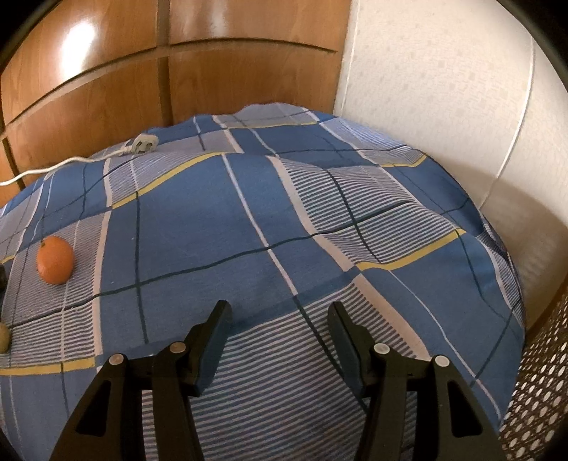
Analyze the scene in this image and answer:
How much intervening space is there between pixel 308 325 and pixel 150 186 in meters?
0.19

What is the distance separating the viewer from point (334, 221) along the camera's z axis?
17.6 cm

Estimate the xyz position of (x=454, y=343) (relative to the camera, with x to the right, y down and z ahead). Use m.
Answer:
(0.118, 0.066, 0.102)

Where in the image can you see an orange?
[55,261]

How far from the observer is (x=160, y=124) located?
0.32m

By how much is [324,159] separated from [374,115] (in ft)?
0.84

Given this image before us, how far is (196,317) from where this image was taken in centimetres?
11.7

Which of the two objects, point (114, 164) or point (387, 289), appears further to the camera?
point (114, 164)

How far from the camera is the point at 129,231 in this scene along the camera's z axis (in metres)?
0.15

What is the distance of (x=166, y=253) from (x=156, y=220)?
41 mm

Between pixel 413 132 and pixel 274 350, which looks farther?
pixel 413 132

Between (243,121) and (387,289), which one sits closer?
(387,289)

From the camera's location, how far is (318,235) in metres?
0.17

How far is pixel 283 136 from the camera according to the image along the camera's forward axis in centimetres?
29.7

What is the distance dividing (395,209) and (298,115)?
301mm

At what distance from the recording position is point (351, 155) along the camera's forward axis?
0.28 metres

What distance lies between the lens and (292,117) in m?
0.36

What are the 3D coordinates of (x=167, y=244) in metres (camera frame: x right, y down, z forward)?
(-0.086, -0.002, 0.150)
